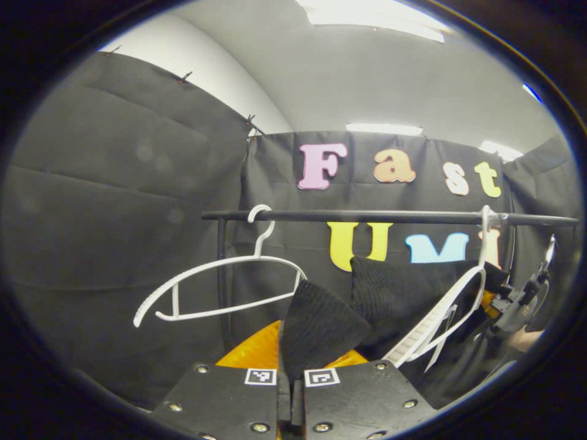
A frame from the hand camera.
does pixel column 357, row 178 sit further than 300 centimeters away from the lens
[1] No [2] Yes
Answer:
1
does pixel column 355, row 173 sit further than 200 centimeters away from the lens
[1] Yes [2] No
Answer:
2
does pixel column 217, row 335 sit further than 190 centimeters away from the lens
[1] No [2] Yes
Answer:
1
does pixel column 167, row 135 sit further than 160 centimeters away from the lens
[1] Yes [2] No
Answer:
2
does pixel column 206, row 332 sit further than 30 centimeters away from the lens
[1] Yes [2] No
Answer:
1
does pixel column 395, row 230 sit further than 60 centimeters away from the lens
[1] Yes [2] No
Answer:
1
